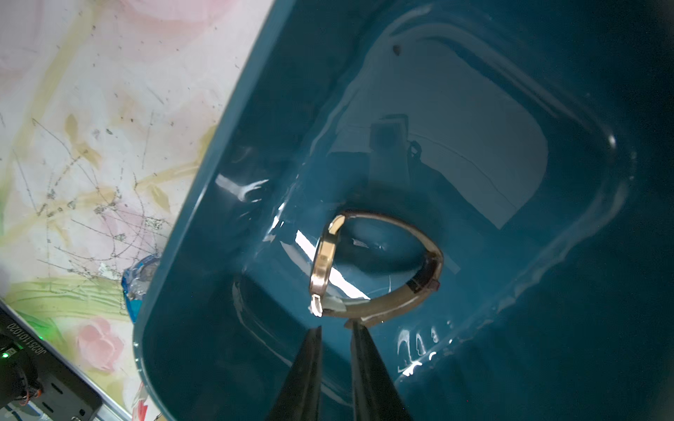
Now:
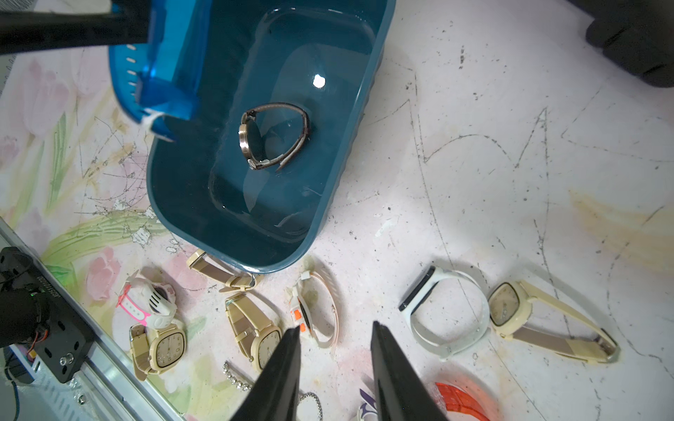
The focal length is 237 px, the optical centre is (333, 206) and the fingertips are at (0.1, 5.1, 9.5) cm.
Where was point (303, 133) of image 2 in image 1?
[422, 285]
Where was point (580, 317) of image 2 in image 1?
out of view
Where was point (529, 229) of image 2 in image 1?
out of view
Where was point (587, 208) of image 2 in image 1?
out of view
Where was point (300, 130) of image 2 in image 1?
[415, 274]
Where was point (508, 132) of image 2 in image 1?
out of view
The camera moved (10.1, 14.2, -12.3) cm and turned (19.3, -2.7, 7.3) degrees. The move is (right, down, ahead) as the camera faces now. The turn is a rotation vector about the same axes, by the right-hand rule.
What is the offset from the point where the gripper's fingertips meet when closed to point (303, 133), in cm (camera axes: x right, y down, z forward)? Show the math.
Same point in image 1: (422, 285)
Lens distortion: small
With the camera's turn undone = (422, 285) rotated by (-19.3, 2.7, -7.3) degrees = (471, 376)
Shift in y = 376 - 133 = 243 px
Pixels from centre = 376 - 206 = 170 px
Depth = (focal length * move down - pixels from centre * move ahead) / shift = (237 * 14.2 - 170 * (-12.3)) / 243 = (3365.4 - (-2091)) / 243 = 5456.4 / 243 = 22.5 cm
Right of the camera ≈ -2.9 cm
Down from the camera ≈ -6.5 cm
From the fingertips = (right, down, depth) - fingertips = (-2.9, -6.5, 22.5) - (0.1, 5.1, 9.5) = (-3.0, -11.6, 13.0) cm
If I closed now, would that point be between the fingertips? no
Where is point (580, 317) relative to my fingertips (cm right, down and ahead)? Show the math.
Same point in image 1: out of view, so can't triangulate
Estimated depth ≈ 16.6 cm
Right of the camera ≈ 17.4 cm
Down from the camera ≈ 7.3 cm
From the fingertips = (right, down, depth) - fingertips = (17.4, 7.3, 16.6) - (0.1, 5.1, 9.5) = (17.3, 2.2, 7.1) cm
If I closed now, would that point be between the fingertips? no
